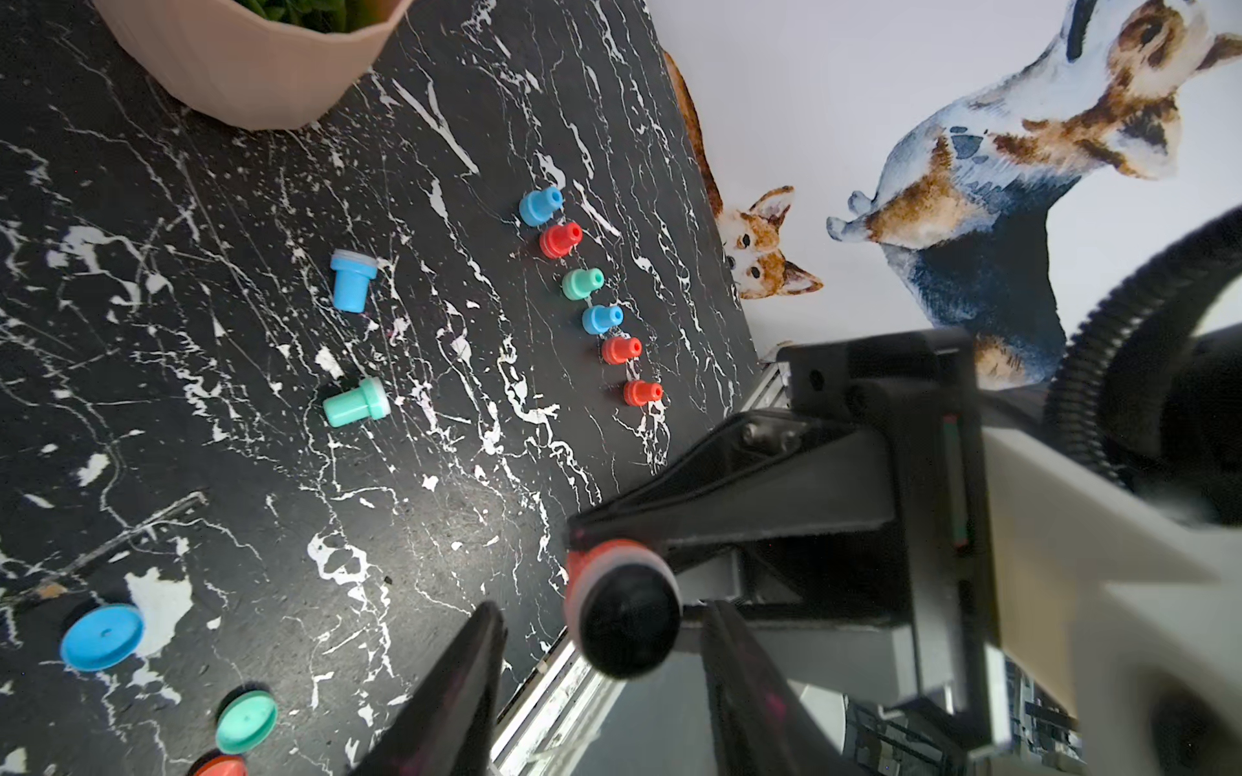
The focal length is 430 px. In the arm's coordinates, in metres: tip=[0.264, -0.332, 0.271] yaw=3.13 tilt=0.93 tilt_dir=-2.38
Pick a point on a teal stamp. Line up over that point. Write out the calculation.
Teal stamp: at (356, 403)
Where the gripper would land: (608, 624)
Gap right in the image ≈ 0.006 m, ignoring height (the point only appears left of the landing spot because of the viewpoint)
Gap up in the image ≈ 0.058 m
Image right, in the arm's axes = (cos(yaw), sin(yaw)) = (cos(3.13), sin(3.13)) = (-1.000, 0.012)
Image up, in the arm's axes = (-sin(yaw), cos(yaw)) = (-0.012, -1.000)
Move = gap right · image right + gap up · image up = 0.006 · (-1.000, 0.012) + 0.058 · (-0.012, -1.000) = (-0.007, -0.058) m
Goal = tip + move = (0.264, -0.332) + (-0.007, -0.058) = (0.257, -0.390) m
Distance to move = √((-0.007)² + (-0.058)²) = 0.058 m
Lined up already (within 0.02 m)? 0.058 ≥ 0.02, so no
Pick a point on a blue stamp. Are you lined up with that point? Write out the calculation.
Blue stamp: at (349, 281)
Where the gripper would land: (608, 624)
Gap right in the image ≈ -0.002 m
Gap up in the image ≈ 0.131 m
Image right, in the arm's axes = (cos(yaw), sin(yaw)) = (cos(3.13), sin(3.13)) = (-1.000, 0.012)
Image up, in the arm's axes = (-sin(yaw), cos(yaw)) = (-0.012, -1.000)
Move = gap right · image right + gap up · image up = -0.002 · (-1.000, 0.012) + 0.131 · (-0.012, -1.000) = (0.000, -0.131) m
Goal = tip + move = (0.264, -0.332) + (0.000, -0.131) = (0.264, -0.463) m
Distance to move = √(0.000² + (-0.131)²) = 0.131 m
Lined up (within 0.02 m)? 0.131 ≥ 0.02, so no
